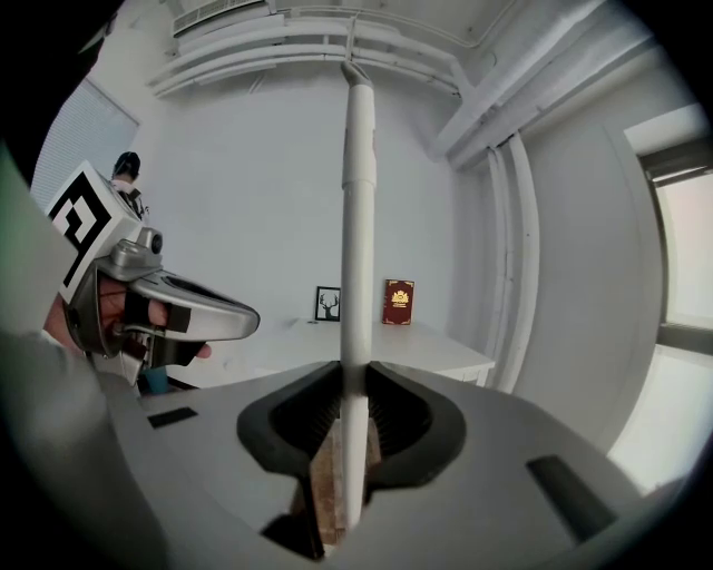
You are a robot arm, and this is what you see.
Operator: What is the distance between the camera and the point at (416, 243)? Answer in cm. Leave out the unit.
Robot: 106.4
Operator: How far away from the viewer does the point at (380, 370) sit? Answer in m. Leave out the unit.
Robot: 0.095
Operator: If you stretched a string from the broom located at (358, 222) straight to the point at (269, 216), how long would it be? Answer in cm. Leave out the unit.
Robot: 107.8
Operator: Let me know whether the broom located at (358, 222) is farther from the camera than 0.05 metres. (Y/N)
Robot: Y
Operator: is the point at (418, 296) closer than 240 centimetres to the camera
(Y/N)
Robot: Y
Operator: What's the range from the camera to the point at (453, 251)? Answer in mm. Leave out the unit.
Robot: 1102
